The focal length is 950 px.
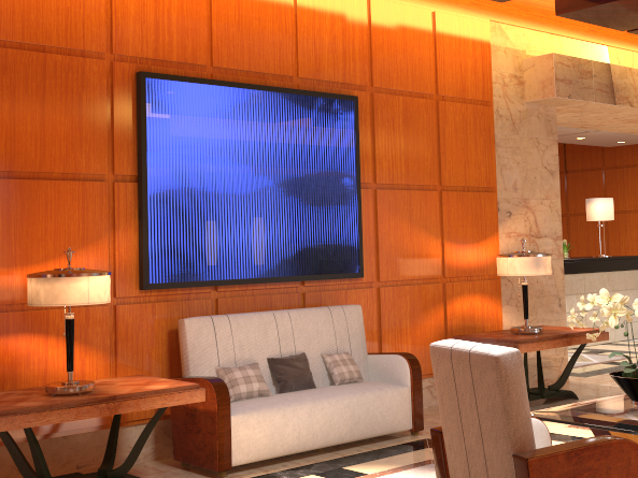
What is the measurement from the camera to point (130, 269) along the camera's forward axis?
6.27 meters

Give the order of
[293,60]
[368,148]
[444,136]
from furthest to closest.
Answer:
1. [444,136]
2. [368,148]
3. [293,60]

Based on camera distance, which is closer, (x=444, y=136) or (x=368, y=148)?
(x=368, y=148)

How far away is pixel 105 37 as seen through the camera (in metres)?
6.21

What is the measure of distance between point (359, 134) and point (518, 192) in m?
2.15

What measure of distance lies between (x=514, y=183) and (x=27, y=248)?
492 cm

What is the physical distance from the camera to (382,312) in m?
7.78

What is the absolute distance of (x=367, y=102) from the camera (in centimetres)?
774

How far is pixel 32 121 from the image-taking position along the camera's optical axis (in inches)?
230

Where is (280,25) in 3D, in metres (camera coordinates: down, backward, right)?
(-1.63, -7.16, -0.29)

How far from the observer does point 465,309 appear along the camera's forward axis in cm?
846

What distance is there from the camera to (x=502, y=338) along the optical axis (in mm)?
7711

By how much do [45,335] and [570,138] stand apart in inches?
406

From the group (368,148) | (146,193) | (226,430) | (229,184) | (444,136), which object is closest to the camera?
(226,430)

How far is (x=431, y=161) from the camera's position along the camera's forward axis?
27.0 feet

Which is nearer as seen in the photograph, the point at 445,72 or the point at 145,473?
the point at 145,473

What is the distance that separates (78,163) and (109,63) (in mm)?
716

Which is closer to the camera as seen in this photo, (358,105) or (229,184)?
(229,184)

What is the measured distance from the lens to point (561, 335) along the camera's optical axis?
313 inches

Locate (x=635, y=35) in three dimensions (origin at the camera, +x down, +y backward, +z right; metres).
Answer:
(-2.28, -10.57, 3.54)

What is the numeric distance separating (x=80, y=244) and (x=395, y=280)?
2874 millimetres

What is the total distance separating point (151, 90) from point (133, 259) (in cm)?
113

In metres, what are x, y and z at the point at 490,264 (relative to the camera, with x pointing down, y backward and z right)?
(0.23, -8.71, 1.56)
